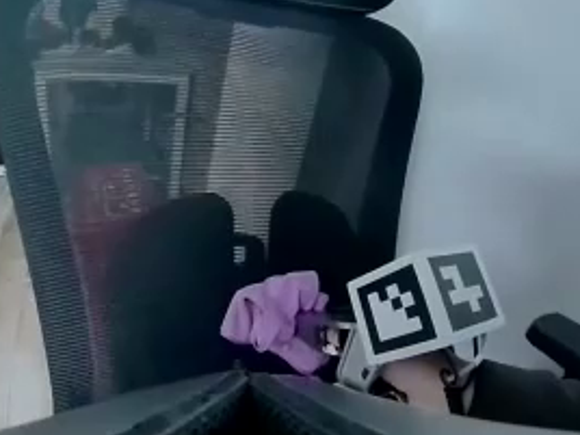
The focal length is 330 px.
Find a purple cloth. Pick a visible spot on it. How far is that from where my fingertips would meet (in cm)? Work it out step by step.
Where the fingertips would meet: at (268, 364), depth ≈ 11.0 cm
Purple cloth: at (260, 314), depth ≈ 35.2 cm
Forward = object depth − fingertip depth = 35.2 − 11.0 = 24.2 cm
Right of the fingertips ≈ 0.8 cm
Down from the fingertips ≈ 5.8 cm
Distance = √(forward² + right² + down²) = √(24.2² + 0.8² + 5.8²) = 24.9 cm
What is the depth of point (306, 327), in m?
0.34
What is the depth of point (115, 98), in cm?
29.3
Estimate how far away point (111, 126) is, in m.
0.29
